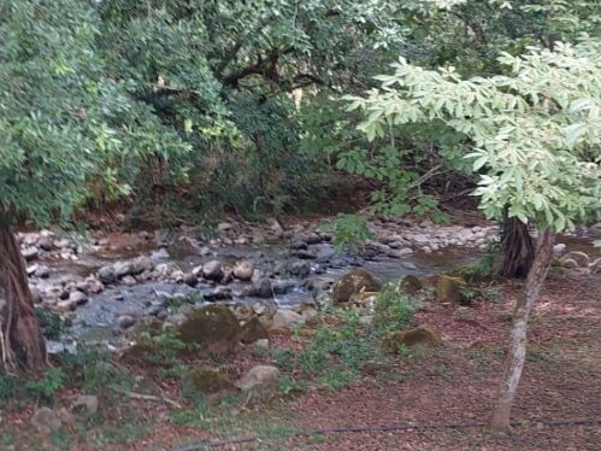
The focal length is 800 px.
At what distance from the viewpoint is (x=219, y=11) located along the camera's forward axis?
596cm

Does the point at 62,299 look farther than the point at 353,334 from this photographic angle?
Yes

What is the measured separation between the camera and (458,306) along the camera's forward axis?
10.1 meters

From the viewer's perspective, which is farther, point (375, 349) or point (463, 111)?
point (375, 349)

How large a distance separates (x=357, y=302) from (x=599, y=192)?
704 cm

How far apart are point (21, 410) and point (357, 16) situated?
405 cm

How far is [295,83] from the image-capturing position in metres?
7.67

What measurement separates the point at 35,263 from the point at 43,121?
31.4ft

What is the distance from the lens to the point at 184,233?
1273 cm

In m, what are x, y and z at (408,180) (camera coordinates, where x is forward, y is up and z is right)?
(6.11, 0.34, 0.81)

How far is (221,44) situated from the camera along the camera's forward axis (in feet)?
21.2

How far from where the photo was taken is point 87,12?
14.2ft

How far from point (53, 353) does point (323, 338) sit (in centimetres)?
279

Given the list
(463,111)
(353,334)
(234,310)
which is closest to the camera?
(463,111)

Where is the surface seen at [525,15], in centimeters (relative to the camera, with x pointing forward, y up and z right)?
(664, 170, 181)

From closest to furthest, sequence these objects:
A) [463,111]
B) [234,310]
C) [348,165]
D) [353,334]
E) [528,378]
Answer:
[463,111] → [348,165] → [528,378] → [353,334] → [234,310]

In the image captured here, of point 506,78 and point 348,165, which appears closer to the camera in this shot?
point 506,78

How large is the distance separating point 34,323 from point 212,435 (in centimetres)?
199

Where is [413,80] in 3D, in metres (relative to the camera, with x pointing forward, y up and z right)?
(3.92, 0.70, 0.54)

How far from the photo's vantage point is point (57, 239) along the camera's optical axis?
13178 millimetres

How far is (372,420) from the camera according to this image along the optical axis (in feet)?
20.1

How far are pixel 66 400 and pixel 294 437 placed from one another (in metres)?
1.95

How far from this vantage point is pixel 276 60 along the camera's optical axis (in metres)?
7.14
